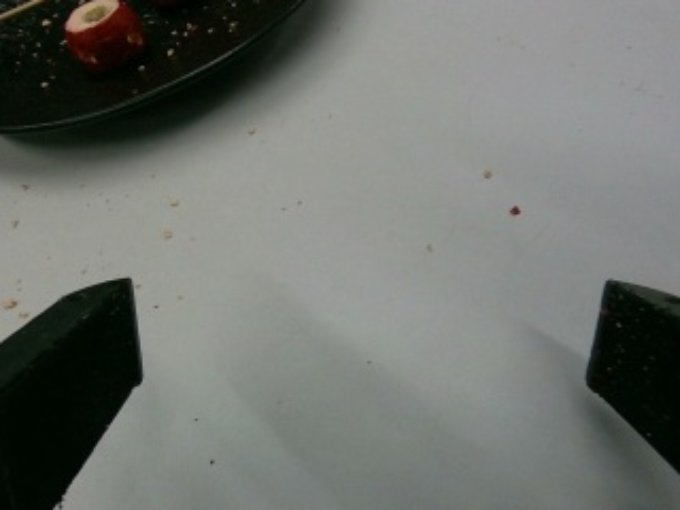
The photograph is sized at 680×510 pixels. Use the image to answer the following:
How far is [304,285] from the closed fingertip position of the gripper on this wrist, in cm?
2.3

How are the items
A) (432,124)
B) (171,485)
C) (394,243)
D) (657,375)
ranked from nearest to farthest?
(657,375), (171,485), (394,243), (432,124)

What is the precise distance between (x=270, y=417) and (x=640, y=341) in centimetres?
7.9

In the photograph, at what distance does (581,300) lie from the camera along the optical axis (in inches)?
4.54

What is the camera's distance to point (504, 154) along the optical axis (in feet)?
0.475

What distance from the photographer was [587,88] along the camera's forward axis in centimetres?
15.4

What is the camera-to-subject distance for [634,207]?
127mm

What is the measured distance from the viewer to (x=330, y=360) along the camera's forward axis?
0.117 meters

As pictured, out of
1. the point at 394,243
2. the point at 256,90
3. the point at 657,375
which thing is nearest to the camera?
the point at 657,375

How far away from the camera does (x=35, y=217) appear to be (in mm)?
165

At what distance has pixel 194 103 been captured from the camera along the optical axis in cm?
18.6

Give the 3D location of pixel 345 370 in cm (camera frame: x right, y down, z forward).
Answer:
(0.1, 2.9, 11.5)

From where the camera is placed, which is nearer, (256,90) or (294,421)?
(294,421)

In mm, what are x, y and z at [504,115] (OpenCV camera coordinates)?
(54, -46, 154)

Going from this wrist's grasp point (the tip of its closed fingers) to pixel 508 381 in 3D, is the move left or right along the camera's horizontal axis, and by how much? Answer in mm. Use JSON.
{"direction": "right", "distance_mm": 35}

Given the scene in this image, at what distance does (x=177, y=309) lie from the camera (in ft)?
0.437

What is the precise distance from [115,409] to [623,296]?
0.085 meters

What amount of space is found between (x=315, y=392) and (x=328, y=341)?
0.014 metres

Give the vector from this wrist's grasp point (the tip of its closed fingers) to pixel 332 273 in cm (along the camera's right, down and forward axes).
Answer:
(-0.6, -0.1, 1.9)

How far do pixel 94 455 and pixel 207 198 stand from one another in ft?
0.274

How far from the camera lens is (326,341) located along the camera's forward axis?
0.120 m

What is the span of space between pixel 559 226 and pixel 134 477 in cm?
12.7

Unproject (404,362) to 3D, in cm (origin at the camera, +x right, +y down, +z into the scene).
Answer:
(1.6, 2.6, 11.4)

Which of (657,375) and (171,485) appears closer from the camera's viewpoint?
(657,375)

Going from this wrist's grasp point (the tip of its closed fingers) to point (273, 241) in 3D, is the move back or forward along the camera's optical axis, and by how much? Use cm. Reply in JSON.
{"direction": "forward", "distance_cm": 2.9}

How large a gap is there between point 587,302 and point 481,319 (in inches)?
1.00

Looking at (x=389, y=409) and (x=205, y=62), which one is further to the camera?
(x=205, y=62)
